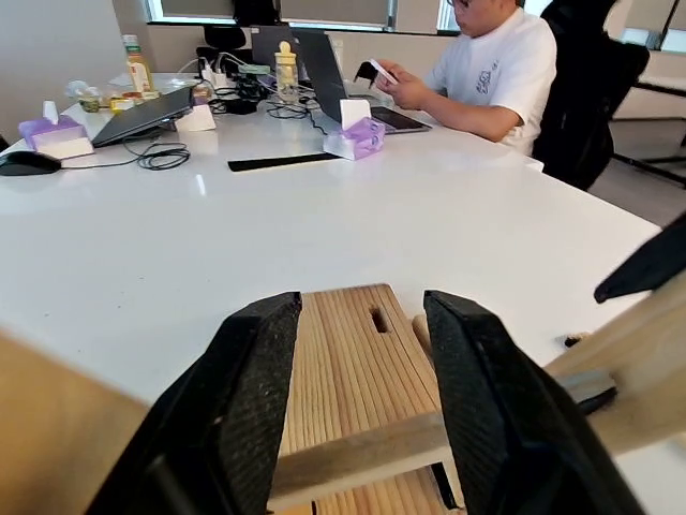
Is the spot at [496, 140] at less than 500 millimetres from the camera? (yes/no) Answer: no
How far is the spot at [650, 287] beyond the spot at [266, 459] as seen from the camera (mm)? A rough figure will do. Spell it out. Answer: forty millimetres
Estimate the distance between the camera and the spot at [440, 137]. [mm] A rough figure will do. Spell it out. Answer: nine hundred twenty millimetres
